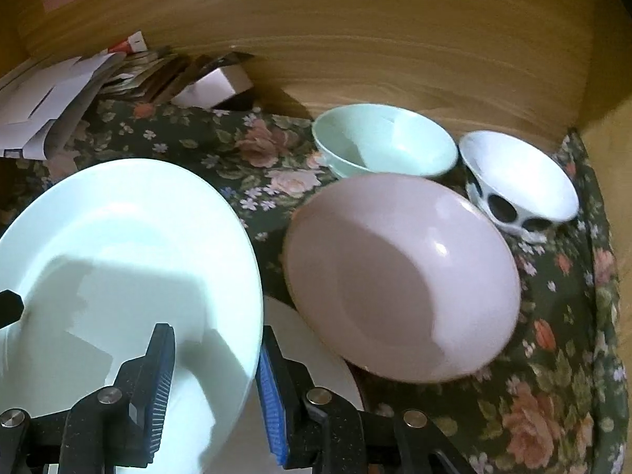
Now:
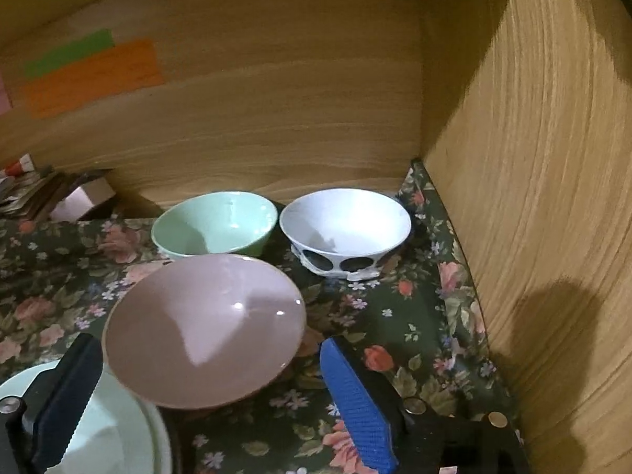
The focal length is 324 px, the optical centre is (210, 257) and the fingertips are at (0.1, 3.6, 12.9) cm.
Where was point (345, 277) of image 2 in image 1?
[519, 235]
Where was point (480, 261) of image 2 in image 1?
[627, 260]
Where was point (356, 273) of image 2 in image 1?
[531, 234]
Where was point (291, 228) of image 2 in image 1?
[477, 167]
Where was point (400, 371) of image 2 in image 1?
[560, 355]
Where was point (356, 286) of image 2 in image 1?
[525, 248]
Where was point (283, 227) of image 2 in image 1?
[468, 163]
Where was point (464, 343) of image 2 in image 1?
[609, 340]
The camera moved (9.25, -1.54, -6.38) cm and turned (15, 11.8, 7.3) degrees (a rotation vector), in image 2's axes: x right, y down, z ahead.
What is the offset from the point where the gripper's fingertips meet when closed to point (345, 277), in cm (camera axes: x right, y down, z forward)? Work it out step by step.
In image 1: (519, 235)
Lens distortion: too large to triangulate
Estimated depth: about 30.3 cm
Right of the camera: about 13.4 cm
Down from the camera: about 2.0 cm
Offset = (right, down, depth) - fingertips = (13.4, 2.0, 30.3) - (0.1, 3.6, 12.9) = (13.3, -1.6, 17.4) cm
Between the fingers? no
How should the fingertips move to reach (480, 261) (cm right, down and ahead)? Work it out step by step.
In image 1: (627, 260)
Lens distortion: too large to triangulate
Estimated depth: about 22.2 cm
Right of the camera: about 25.0 cm
Down from the camera: about 0.4 cm
Offset = (right, down, depth) - fingertips = (25.0, 0.4, 22.2) - (0.1, 3.6, 12.9) = (24.9, -3.2, 9.3) cm
Between the fingers? no
